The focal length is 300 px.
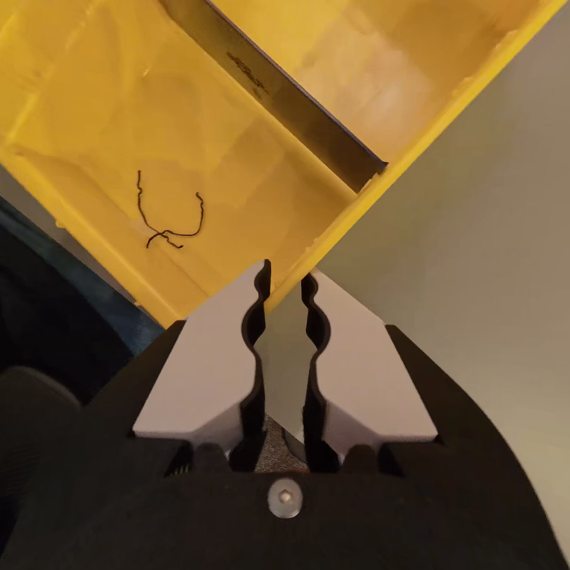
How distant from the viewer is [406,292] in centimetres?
21.2

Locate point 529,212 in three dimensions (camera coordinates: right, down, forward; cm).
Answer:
(16.1, -4.7, 19.8)

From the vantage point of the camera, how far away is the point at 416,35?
200mm

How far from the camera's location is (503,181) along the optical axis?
0.654 feet

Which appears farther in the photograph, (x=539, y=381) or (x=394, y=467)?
(x=539, y=381)

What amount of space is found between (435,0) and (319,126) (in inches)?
5.32

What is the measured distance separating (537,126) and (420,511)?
24.6 cm

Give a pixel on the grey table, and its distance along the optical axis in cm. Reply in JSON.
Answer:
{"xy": [485, 285], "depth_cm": 20.3}

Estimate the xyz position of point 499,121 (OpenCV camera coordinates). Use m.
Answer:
(0.140, -0.106, 0.198)

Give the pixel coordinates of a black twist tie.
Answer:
(162, 234)

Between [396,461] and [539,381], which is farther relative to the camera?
[539,381]

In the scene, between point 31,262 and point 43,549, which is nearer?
point 43,549

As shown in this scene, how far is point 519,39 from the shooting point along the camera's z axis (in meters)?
0.106

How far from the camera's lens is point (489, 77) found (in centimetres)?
10.8

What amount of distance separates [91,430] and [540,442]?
0.889 feet

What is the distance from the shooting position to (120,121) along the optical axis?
0.760ft

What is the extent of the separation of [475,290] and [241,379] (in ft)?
0.635

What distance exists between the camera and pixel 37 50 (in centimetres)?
17.6

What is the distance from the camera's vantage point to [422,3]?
198mm
